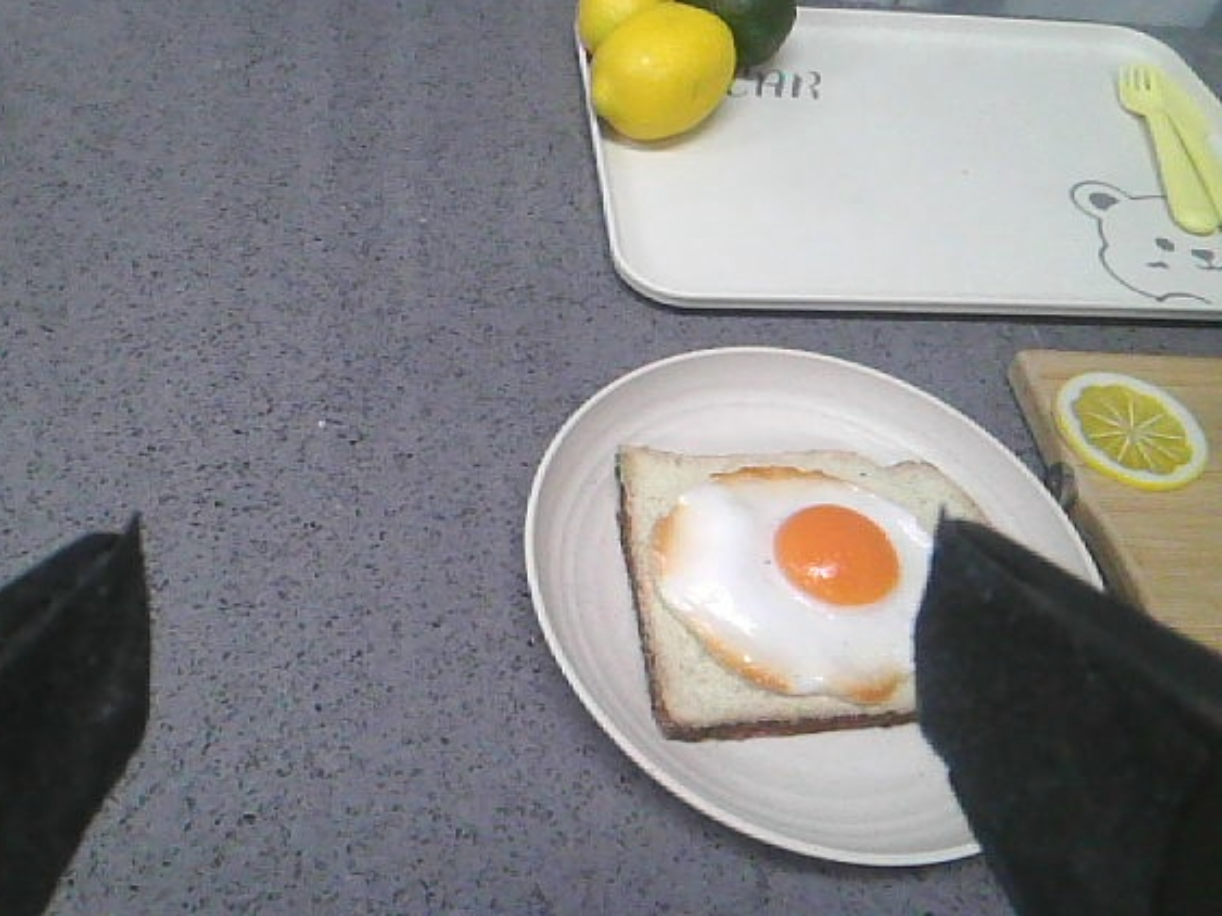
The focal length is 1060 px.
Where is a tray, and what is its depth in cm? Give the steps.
Pixel: (914, 161)
Opposite edges: (594, 153), (1154, 167)
Size in the image = √((1154 - 594)² + (167 - 153)²) = 560 px
Physical size ≈ 31.0 cm
Depth = focal length · physical size / size in the image = 1060 · 31.0 / 560 = 58.7 cm
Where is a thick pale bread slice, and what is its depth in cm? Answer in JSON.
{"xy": [704, 700], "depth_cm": 33.5}
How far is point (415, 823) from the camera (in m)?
0.316
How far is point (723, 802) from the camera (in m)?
0.318
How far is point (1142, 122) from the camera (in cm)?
62.2
